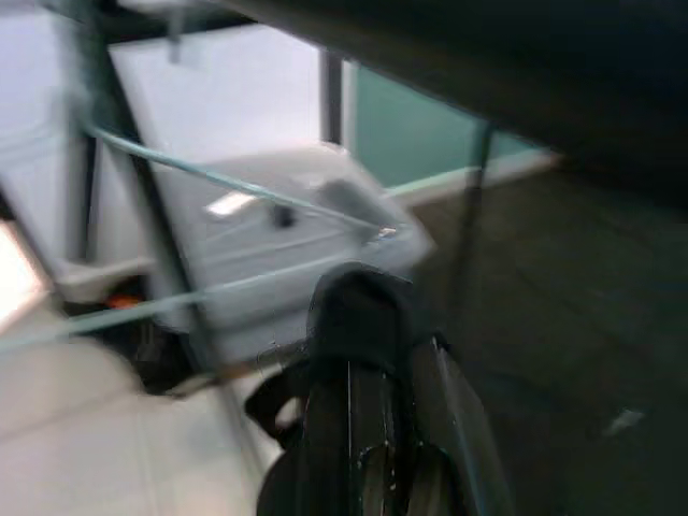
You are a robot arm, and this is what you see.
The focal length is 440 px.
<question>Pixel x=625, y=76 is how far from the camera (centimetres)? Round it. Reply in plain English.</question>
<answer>The range from the camera to pixel x=625, y=76 is 12 cm.</answer>
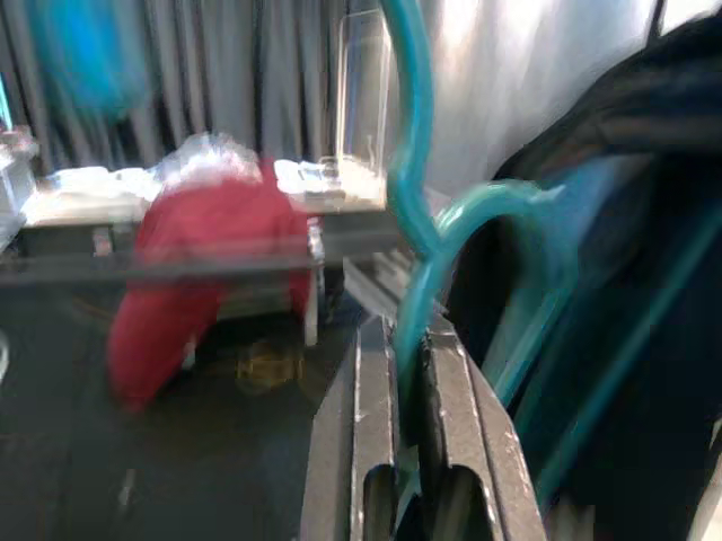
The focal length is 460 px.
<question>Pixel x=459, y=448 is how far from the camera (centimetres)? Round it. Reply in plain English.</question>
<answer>The range from the camera to pixel x=459, y=448 is 7 cm.</answer>
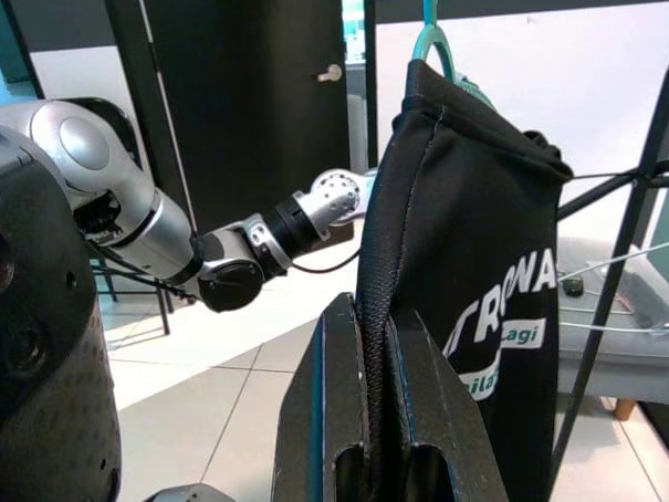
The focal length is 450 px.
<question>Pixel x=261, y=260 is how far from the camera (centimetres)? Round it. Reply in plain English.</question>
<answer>The range from the camera to pixel x=261, y=260 is 48 cm.</answer>
